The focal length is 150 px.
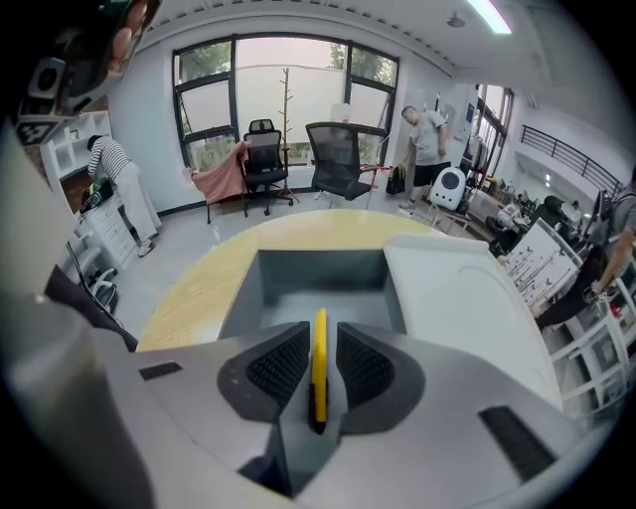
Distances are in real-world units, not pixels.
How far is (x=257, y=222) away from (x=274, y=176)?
603 mm

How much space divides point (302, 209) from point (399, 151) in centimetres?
205.3

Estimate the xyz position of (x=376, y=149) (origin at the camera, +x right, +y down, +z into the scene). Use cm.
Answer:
(111.4, -199.3, 255.7)

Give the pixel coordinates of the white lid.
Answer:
(457,299)

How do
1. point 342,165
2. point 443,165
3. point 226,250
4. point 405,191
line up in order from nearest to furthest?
point 226,250, point 342,165, point 443,165, point 405,191

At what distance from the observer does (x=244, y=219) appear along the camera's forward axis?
1768 mm

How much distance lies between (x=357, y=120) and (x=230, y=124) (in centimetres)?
212.9

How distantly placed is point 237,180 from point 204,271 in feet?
5.814

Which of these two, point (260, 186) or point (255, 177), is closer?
point (255, 177)

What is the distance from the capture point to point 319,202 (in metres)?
2.228

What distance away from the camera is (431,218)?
1893 mm

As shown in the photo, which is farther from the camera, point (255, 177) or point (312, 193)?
point (312, 193)

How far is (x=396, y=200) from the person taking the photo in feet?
8.015

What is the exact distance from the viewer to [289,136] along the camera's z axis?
2098 mm

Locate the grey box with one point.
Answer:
(318, 283)

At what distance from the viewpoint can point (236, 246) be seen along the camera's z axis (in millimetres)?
228

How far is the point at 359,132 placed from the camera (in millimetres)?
2290

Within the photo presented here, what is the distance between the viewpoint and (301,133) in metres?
2.109

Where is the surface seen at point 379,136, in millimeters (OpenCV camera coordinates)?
(1151, -2207, 2405)
